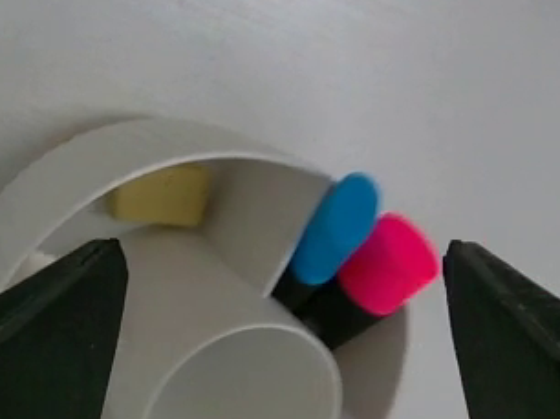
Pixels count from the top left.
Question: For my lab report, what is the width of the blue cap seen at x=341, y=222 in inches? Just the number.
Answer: 0.6

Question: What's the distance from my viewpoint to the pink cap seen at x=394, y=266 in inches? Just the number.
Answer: 8.8

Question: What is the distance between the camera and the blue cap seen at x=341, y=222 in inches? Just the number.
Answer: 8.3

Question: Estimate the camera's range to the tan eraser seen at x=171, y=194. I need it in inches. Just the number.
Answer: 10.2

